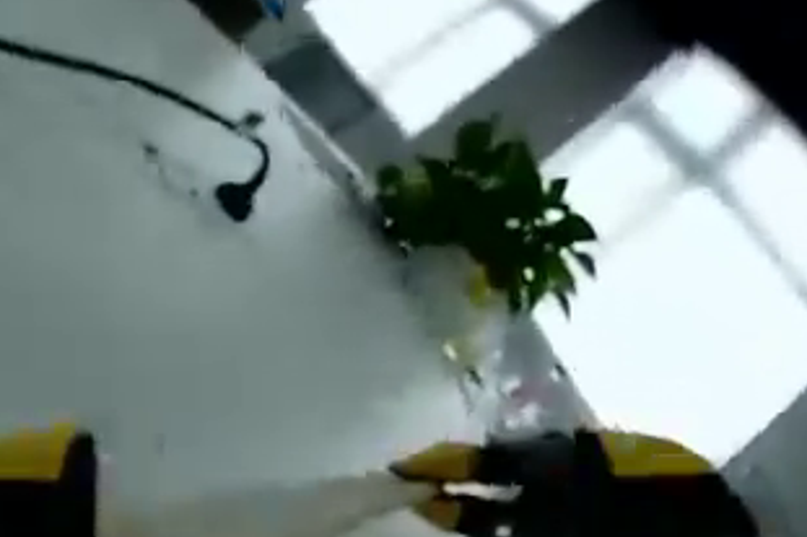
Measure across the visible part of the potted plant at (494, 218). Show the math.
Actual size ≈ 36.5 cm
Edges: (419, 162), (573, 277)
Size in pixels = √((573 − 419)² + (277 − 162)²) = 192 px
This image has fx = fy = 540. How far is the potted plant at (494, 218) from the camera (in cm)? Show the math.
Distance from the camera = focal length × actual size / size in pixels = 540 × 36.5 / 192 = 102.7 cm
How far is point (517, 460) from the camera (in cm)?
27.8
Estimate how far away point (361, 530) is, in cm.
28.7
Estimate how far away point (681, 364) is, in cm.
206.4
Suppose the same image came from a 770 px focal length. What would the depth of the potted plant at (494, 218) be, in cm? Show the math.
Distance from the camera = focal length × actual size / size in pixels = 770 × 36.5 / 192 = 146.4 cm
